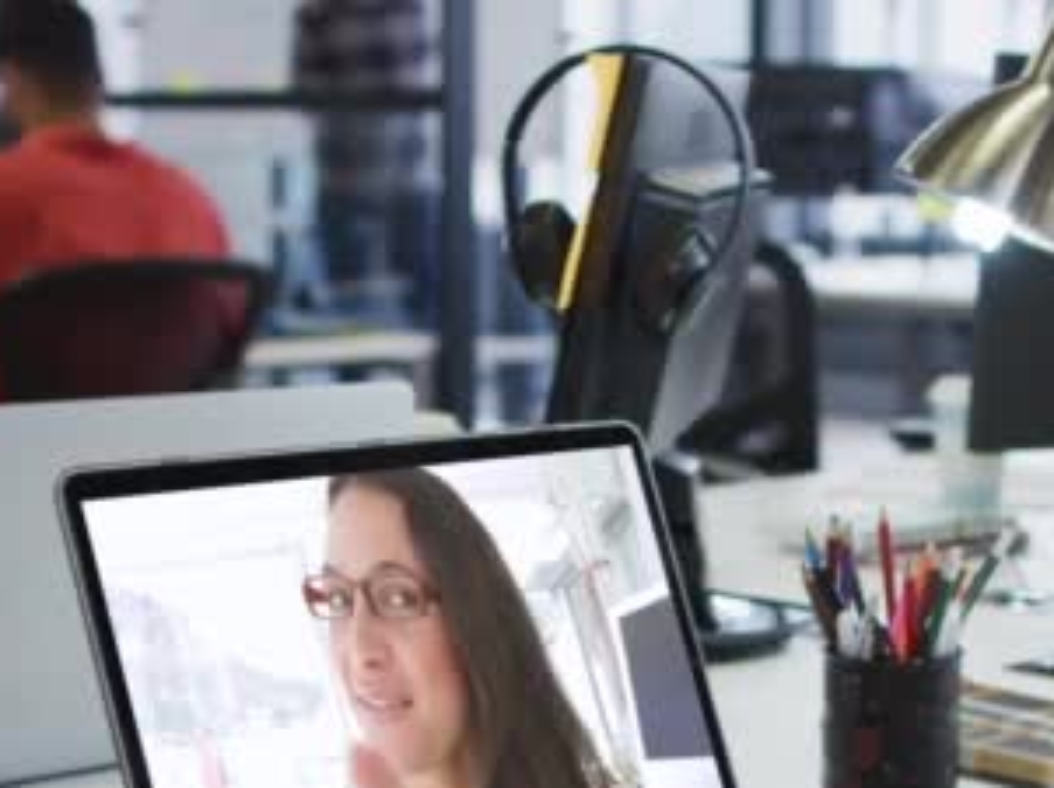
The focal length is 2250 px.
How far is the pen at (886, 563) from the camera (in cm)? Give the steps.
Edges: (883, 513), (891, 627)
Actual size across the view: about 7.0 cm
Size in pixels = sqrt((891 - 883)^2 + (627 - 513)^2) = 114 px
Distance from the camera = focal length * actual size / size in pixels = 2250 * 7.0 / 114 = 138.2 cm
